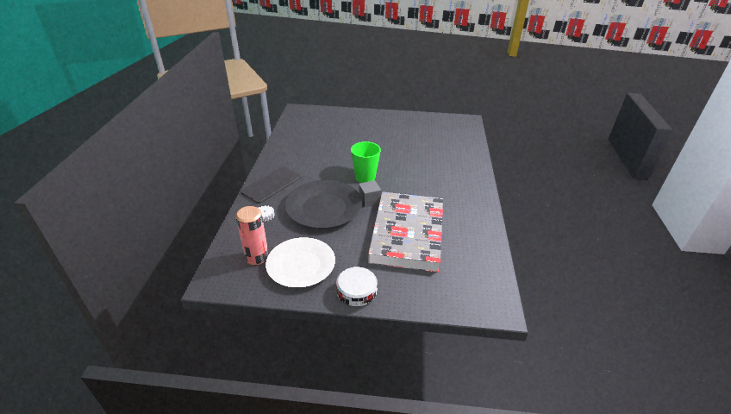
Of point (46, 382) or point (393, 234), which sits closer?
point (393, 234)

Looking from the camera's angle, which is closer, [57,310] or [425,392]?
[425,392]

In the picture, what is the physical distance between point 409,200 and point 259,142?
164.3 cm

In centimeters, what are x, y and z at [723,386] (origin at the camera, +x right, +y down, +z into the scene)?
(115.6, 58.0, 142.6)

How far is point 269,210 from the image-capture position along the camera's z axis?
3.681 ft

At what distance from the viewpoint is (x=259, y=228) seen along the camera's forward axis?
934 mm

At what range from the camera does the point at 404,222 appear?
1.068m

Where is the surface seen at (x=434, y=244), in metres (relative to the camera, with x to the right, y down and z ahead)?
(0.157, 0.086, 1.009)

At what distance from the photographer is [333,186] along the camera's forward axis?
3.954 ft

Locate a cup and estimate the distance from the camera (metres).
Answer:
[365, 164], 1.193 metres

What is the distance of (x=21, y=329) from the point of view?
5.107 feet

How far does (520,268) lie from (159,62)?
1.921m

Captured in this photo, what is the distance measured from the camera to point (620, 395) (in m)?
1.398

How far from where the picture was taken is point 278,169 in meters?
1.276

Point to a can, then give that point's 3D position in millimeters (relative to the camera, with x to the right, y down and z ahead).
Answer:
(356, 286), at (-18, 163, 903)

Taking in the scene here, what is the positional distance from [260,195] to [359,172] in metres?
0.273

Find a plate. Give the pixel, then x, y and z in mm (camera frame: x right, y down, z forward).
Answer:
(323, 203), at (-110, -8, 1162)

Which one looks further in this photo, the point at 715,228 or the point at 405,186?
the point at 715,228

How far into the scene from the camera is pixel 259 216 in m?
0.922

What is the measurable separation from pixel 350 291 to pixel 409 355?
71.3 cm
